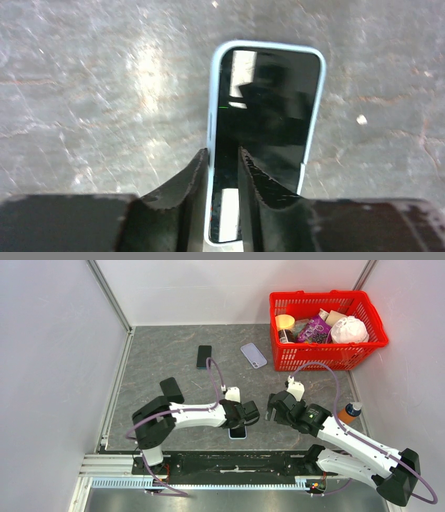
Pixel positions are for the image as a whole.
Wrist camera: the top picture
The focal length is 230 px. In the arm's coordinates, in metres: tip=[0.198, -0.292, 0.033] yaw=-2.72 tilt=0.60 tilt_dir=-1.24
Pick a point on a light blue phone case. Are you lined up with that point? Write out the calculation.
Light blue phone case: pixel (214, 105)
Where the gripper would land, going straight down: (222, 146)
Offset right in the image: about -0.005 m
Offset up in the image: about 0.030 m
Image right, in the arm's axes = (cos(yaw), sin(yaw)) = (cos(-2.72), sin(-2.72)) = (-0.912, -0.409)
Image up, in the arm's axes = (-sin(yaw), cos(yaw)) = (0.409, -0.912)
Move = offset right * image right + offset up * image up = -0.005 * (-0.912, -0.409) + 0.030 * (0.409, -0.912) = (0.017, -0.025) m
New position = tip + move = (0.198, -0.292) + (0.017, -0.025) = (0.215, -0.317) m
Length of the move = sqrt(0.017^2 + (-0.025)^2) = 0.030 m
Lined up (within 0.02 m)? 0.030 >= 0.02, so no
